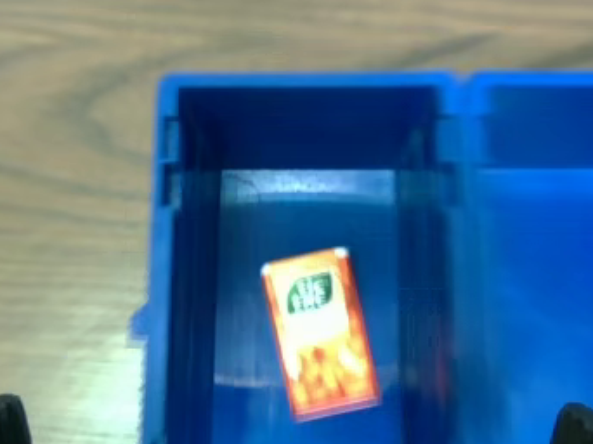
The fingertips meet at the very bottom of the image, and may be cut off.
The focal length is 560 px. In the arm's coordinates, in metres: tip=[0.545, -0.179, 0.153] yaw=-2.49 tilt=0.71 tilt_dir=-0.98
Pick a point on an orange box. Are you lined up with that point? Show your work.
Orange box: at (318, 337)
Going straight down, the gripper lands at: (283, 396)
Error right in the picture ≈ 0.013 m
Error up in the picture ≈ 0.024 m
Picture right, in the arm's axes = (cos(yaw), sin(yaw)) = (cos(-2.49), sin(-2.49)) = (-0.795, -0.606)
Picture up, in the arm's axes = (-sin(yaw), cos(yaw)) = (0.606, -0.795)
Move = error right × picture right + error up × picture up = 0.013 × (-0.795, -0.606) + 0.024 × (0.606, -0.795) = (0.004, -0.027) m
New position = tip + move = (0.545, -0.179) + (0.004, -0.027) = (0.549, -0.206) m
Length of the move = √(0.004² + (-0.027)²) = 0.027 m
Lined up (within 0.02 m)? 0.027 ≥ 0.02, so no
